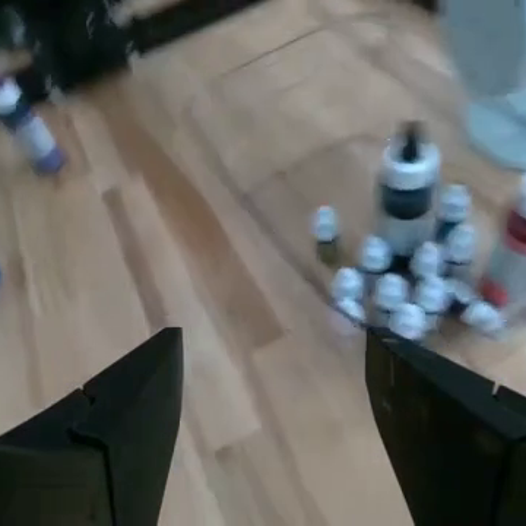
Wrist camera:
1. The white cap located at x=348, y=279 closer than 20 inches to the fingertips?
yes
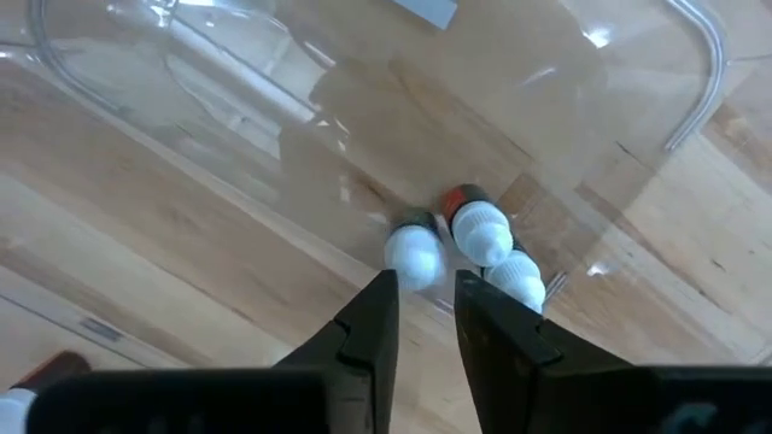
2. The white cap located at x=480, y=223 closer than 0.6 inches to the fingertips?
no
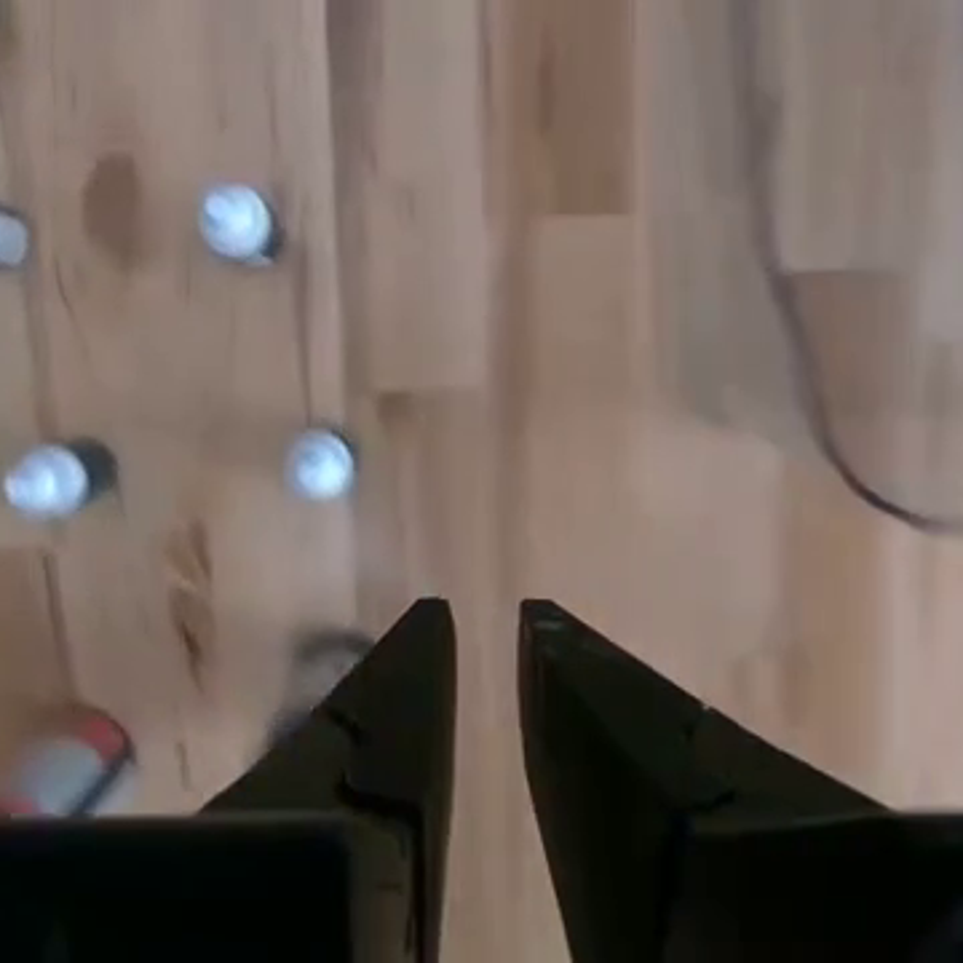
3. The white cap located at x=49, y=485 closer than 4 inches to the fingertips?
no
